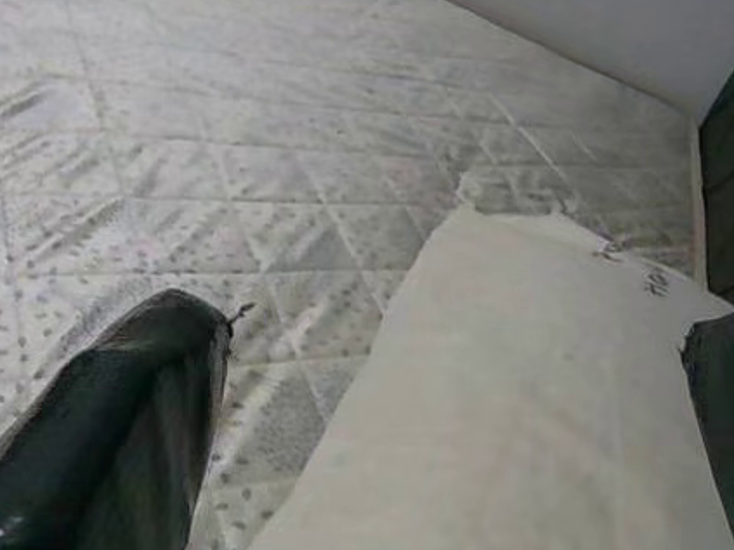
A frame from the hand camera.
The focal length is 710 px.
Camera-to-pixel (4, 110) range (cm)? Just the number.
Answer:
68.6
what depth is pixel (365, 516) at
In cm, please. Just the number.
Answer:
33.2
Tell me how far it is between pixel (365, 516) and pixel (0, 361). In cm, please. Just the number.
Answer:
29.4
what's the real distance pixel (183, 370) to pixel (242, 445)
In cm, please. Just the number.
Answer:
43.1
